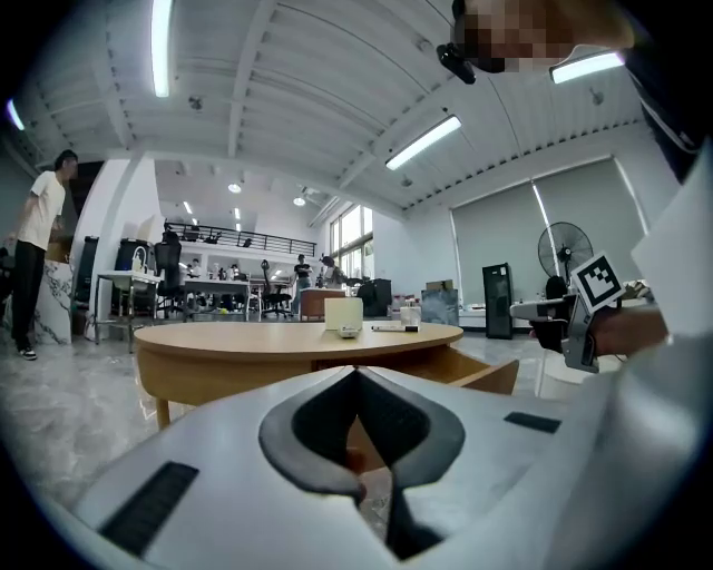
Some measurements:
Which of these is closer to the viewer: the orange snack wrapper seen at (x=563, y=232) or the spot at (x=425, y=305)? I don't see the orange snack wrapper anywhere in the frame.
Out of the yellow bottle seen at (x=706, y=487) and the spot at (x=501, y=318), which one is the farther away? I don't see the yellow bottle anywhere in the frame.
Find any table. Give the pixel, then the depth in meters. (x=234, y=341), 0.31 m
